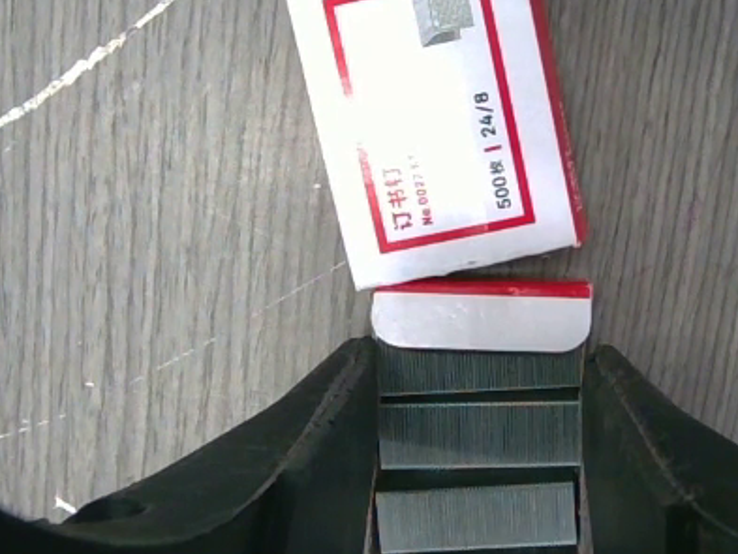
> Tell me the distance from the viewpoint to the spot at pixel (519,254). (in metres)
0.133 m
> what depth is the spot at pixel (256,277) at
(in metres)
0.154 m
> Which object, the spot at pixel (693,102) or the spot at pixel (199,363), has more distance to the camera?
the spot at pixel (199,363)
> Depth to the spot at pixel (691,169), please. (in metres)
0.140 m
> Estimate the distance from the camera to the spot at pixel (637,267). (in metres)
0.144 m
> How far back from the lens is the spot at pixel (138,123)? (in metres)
0.152 m
